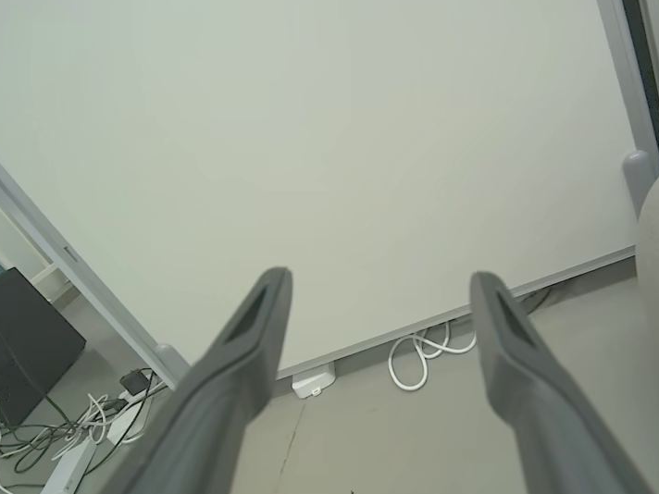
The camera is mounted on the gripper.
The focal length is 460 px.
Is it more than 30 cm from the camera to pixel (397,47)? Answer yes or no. yes
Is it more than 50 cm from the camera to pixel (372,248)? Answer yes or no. yes
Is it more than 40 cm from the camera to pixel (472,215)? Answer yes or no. yes
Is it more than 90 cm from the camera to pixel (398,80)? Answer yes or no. no
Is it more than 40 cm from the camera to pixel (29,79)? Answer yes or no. yes
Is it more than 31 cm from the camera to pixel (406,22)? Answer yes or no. yes
